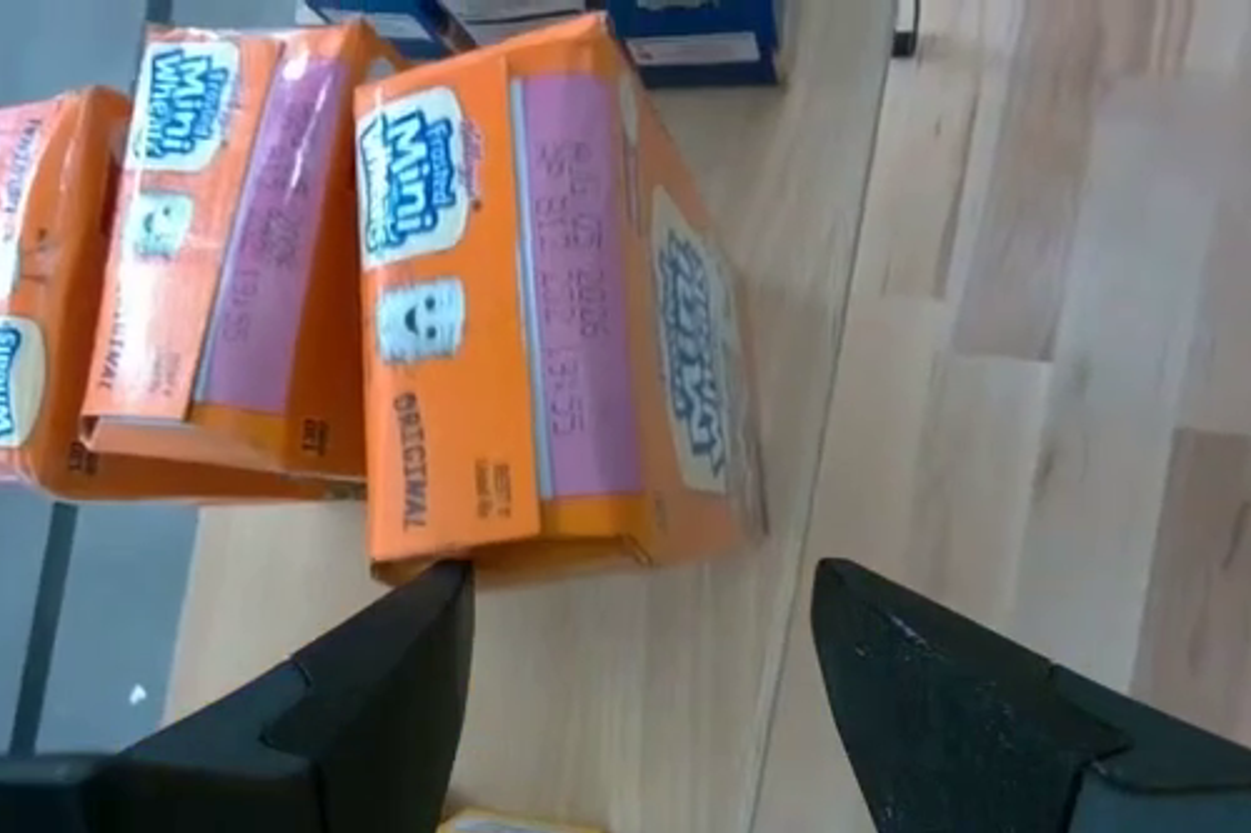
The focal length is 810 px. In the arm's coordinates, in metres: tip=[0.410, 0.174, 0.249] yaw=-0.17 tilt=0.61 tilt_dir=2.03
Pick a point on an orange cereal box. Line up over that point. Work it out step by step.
Orange cereal box: pixel (11, 246)
Spot straight below the gripper: (781, 580)
Offset right in the image ≈ -0.108 m
Offset up in the image ≈ 0.060 m
Image right, in the arm's axes = (cos(yaw), sin(yaw)) = (cos(-0.17), sin(-0.17)) = (0.986, -0.169)
Image up, in the arm's axes = (-sin(yaw), cos(yaw)) = (0.169, 0.986)
Move = offset right × image right + offset up × image up = -0.108 × (0.986, -0.169) + 0.060 × (0.169, 0.986) = (-0.096, 0.077) m
Target = tip + move = (0.410, 0.174) + (-0.096, 0.077) = (0.314, 0.251) m
Length of the move = √((-0.096)² + 0.077²) = 0.123 m
Already lined up (within 0.02 m)? 0.123 ≥ 0.02, so no
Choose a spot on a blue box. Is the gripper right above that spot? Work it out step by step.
Blue box: pixel (701, 41)
Spot straight below the gripper: (781, 580)
Offset right in the image ≈ -0.010 m
Offset up in the image ≈ 0.133 m
Image right, in the arm's axes = (cos(yaw), sin(yaw)) = (cos(-0.17), sin(-0.17)) = (0.986, -0.169)
Image up, in the arm's axes = (-sin(yaw), cos(yaw)) = (0.169, 0.986)
Move = offset right × image right + offset up × image up = -0.010 × (0.986, -0.169) + 0.133 × (0.169, 0.986) = (0.013, 0.133) m
Target = tip + move = (0.410, 0.174) + (0.013, 0.133) = (0.423, 0.307) m
Length of the move = √(0.013² + 0.133²) = 0.134 m
Lined up (within 0.02 m)? 0.134 ≥ 0.02, so no
